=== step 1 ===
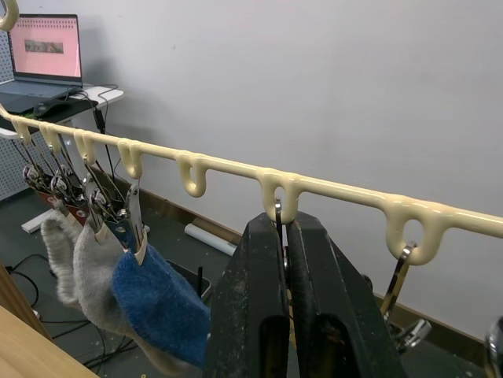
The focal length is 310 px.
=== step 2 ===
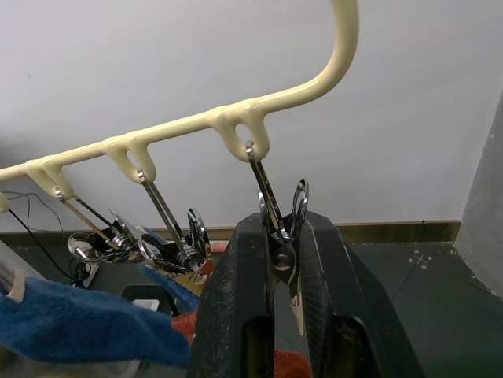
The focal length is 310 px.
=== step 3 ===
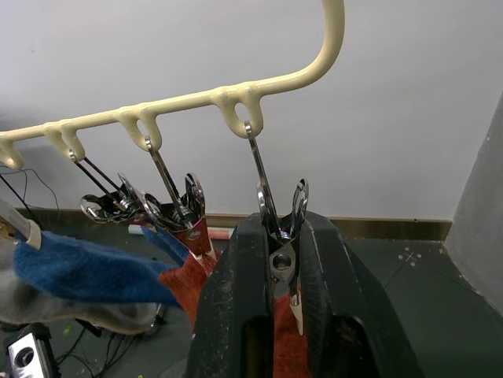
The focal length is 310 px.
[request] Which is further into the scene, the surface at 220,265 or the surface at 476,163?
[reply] surface at 476,163
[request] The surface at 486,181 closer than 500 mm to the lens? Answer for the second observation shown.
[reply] No
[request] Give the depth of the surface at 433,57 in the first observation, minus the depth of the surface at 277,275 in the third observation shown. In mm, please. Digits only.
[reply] 569
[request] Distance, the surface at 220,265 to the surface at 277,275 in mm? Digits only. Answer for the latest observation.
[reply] 31
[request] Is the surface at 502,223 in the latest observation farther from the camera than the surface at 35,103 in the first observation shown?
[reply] No
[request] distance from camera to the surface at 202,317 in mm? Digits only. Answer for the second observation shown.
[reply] 63
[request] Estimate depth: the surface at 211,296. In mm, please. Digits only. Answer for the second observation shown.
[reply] 66
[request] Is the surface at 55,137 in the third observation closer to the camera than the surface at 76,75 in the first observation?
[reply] Yes
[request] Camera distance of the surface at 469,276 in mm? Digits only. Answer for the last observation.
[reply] 946
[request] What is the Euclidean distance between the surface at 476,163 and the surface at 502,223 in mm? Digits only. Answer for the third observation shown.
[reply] 172
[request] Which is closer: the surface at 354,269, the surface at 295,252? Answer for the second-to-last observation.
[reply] surface at 354,269
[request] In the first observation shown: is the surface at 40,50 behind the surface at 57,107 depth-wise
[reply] Yes
